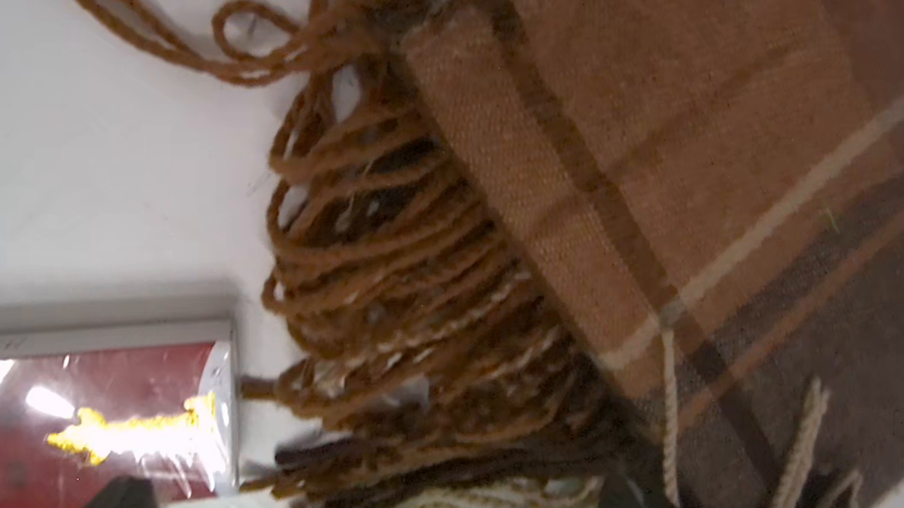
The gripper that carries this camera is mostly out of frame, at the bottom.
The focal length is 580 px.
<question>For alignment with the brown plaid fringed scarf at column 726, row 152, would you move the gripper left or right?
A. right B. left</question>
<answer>A</answer>
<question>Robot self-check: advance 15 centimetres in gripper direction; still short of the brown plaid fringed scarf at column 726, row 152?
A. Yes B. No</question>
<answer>B</answer>
